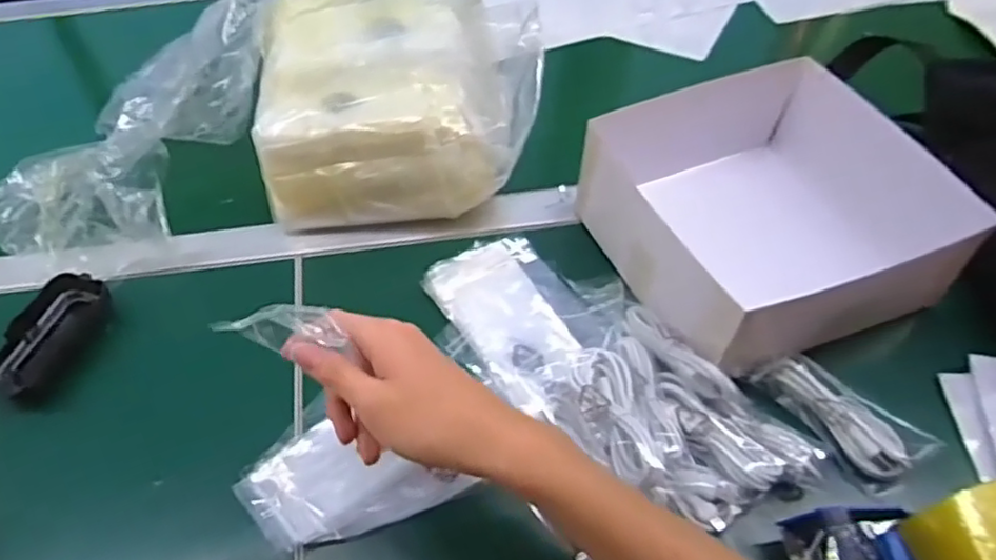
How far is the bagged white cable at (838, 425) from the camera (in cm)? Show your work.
Edges: (751, 373), (909, 471)
Actual size ≈ 12.6 cm
Size in pixels = √((909 − 751)² + (471 − 373)²) = 186 px
Focal length ≈ 690 px
Distance from the camera = focal length × actual size / size in pixels = 690 × 12.6 / 186 = 46.7 cm
